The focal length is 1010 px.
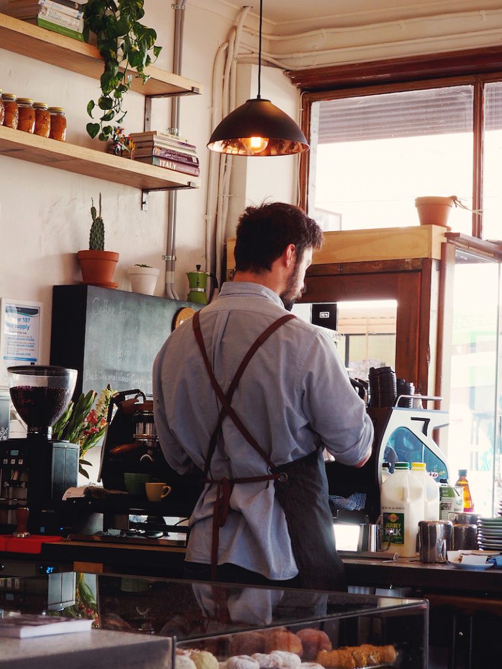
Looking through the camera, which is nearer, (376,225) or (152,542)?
(152,542)

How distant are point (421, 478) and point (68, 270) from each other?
2696 mm

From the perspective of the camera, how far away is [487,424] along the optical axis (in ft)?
17.9

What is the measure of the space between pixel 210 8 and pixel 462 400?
103 inches

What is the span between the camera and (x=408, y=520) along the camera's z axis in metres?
2.68

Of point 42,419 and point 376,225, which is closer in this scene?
point 42,419

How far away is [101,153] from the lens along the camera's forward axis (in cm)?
481

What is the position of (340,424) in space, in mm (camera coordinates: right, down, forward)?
(202, 205, 2291)

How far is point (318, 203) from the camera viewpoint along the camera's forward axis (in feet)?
20.2

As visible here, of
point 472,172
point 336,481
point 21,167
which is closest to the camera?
point 336,481

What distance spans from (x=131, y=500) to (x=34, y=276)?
201 centimetres

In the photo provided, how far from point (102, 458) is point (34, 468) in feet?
0.72

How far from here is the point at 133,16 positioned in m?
4.78

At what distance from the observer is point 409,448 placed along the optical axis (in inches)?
122

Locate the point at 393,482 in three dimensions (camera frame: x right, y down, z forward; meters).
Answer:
(0.38, 0.40, 2.73)

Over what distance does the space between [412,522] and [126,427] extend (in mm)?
1036

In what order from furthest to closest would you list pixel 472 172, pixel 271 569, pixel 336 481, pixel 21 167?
pixel 472 172 → pixel 21 167 → pixel 336 481 → pixel 271 569

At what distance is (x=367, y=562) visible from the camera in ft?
8.32

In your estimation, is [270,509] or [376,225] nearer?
[270,509]

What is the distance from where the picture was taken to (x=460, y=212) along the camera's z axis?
18.6ft

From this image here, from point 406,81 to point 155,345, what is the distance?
2.22 meters

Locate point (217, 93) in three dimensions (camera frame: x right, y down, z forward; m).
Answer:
(-0.20, -1.40, 5.87)

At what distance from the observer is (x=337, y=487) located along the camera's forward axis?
113 inches
